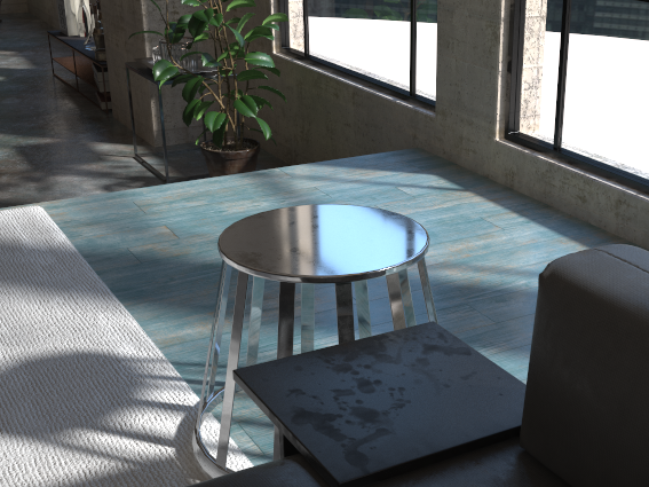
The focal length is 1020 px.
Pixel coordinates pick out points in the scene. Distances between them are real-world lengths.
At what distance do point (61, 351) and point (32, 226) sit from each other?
1067mm

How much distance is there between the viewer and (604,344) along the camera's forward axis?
1.34m

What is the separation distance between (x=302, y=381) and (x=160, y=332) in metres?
1.20

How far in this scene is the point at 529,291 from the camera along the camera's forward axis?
3.09 m

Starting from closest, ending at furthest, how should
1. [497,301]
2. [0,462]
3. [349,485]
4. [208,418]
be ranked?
[349,485] → [0,462] → [208,418] → [497,301]

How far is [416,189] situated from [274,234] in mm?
1952

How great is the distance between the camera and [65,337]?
9.36ft

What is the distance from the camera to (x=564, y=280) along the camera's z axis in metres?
1.43

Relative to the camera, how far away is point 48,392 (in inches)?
101

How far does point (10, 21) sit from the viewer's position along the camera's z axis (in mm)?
11433

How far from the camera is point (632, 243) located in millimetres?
3467

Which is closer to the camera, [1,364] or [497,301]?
[1,364]

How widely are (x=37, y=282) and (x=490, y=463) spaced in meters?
2.06

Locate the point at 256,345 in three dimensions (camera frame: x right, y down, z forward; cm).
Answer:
(-17, 25, 252)

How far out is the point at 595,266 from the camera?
1.44 metres

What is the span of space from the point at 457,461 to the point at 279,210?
37.8 inches

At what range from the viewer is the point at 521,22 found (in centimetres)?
397

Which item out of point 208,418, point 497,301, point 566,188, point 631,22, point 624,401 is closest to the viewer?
point 624,401

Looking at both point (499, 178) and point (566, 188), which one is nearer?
point (566, 188)

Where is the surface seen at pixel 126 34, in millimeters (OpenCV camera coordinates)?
(-1226, -1296, 6599)

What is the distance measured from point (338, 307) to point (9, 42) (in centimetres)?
890

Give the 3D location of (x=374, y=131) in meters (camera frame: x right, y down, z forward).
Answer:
(0.25, -0.55, 5.06)

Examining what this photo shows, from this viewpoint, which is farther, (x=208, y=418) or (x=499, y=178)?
(x=499, y=178)
